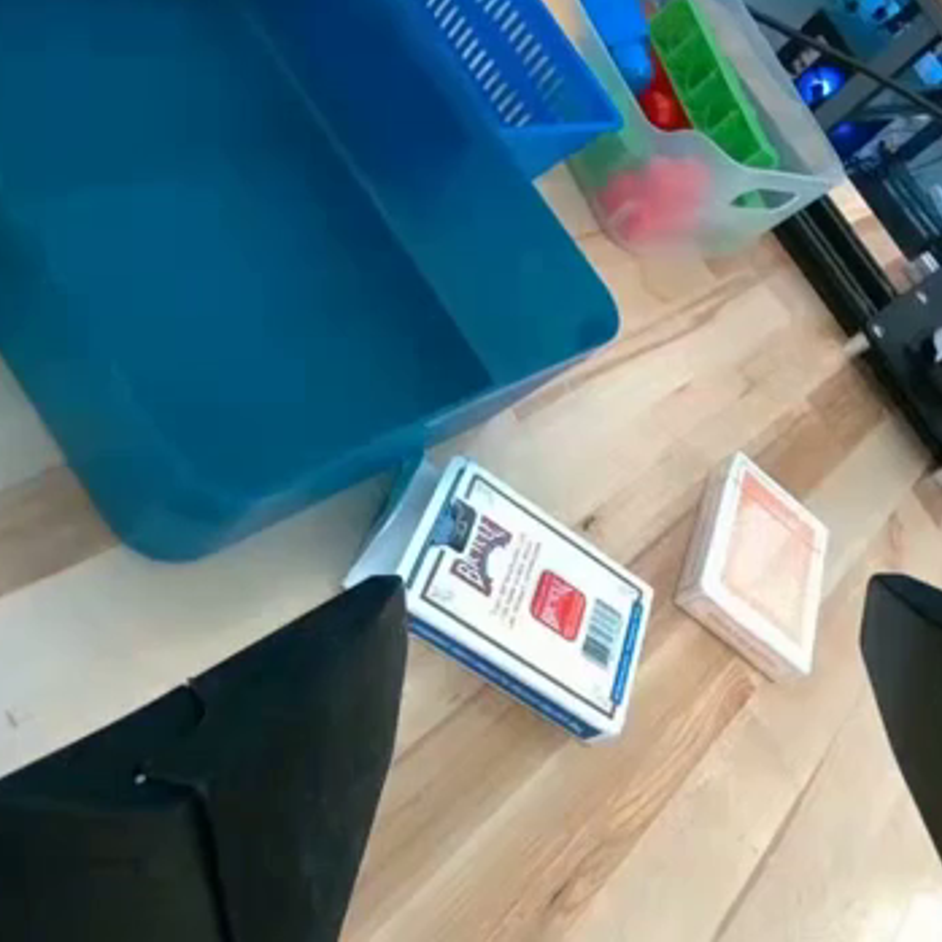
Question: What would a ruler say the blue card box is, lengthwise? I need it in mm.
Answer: 103mm.

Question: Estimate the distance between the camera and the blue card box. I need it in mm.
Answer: 302mm.

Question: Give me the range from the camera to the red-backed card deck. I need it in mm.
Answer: 398mm.

